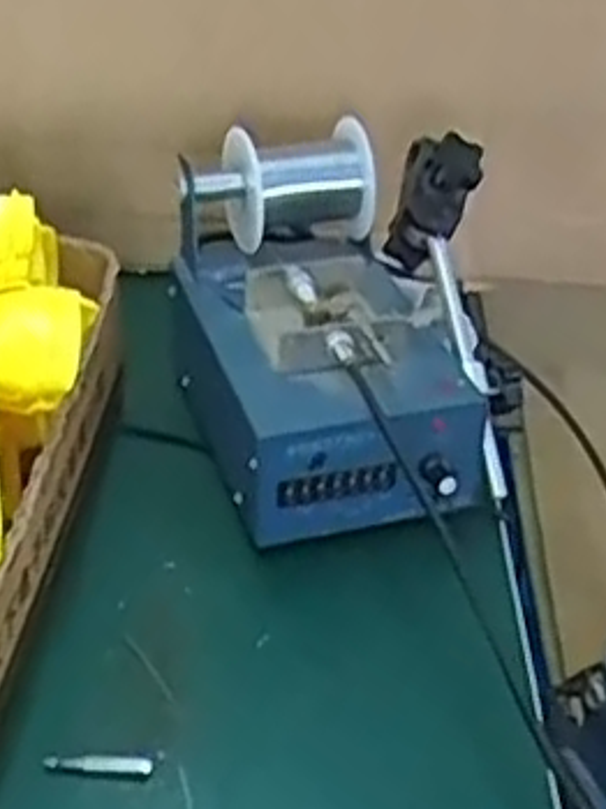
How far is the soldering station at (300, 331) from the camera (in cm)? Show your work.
Edges: (343, 115), (343, 534)
Physical size ≈ 21.6 cm
Size in the image = 534 - 115 = 419 px
Focal length ≈ 1310 px
Depth = focal length × physical size / size in the image = 1310 × 21.6 / 419 = 67.5 cm
